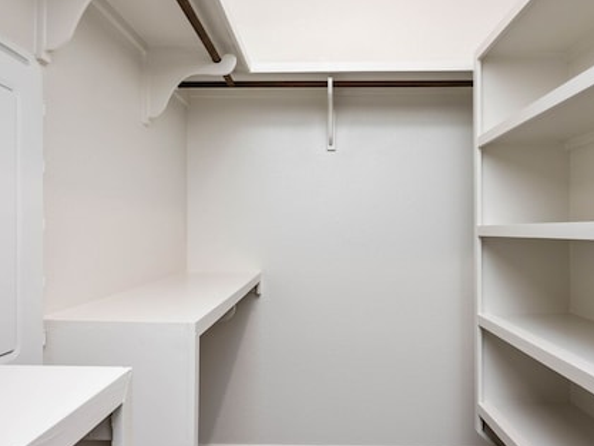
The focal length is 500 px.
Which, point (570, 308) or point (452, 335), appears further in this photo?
point (452, 335)

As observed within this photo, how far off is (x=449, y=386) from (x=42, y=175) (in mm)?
1815

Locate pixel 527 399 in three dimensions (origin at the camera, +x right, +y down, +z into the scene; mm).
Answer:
(797, 611, 1713)

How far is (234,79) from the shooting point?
6.45 feet

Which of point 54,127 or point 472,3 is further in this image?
point 472,3

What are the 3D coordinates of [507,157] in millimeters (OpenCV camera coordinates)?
(744, -230, 1752)

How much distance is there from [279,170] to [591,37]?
4.09 feet

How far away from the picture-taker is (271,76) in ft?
6.46

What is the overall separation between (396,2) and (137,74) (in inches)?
47.7

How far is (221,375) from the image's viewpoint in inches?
87.2

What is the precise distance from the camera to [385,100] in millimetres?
2179

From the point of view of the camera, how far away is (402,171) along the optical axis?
7.15ft

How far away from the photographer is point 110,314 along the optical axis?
44.7 inches

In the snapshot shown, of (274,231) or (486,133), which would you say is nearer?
(486,133)

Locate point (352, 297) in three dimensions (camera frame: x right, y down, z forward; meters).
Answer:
(0.25, 0.33, 2.20)

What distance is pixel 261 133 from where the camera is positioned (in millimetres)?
2222

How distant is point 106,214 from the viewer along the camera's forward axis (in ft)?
4.72

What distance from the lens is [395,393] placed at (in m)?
2.18

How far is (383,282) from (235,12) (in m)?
1.39

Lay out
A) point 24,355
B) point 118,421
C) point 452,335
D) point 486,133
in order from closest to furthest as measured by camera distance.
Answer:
point 118,421, point 24,355, point 486,133, point 452,335

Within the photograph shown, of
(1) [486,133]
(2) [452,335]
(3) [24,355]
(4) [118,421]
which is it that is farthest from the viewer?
(2) [452,335]

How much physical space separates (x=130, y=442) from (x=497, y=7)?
87.9 inches

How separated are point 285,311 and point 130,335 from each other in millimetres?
1231
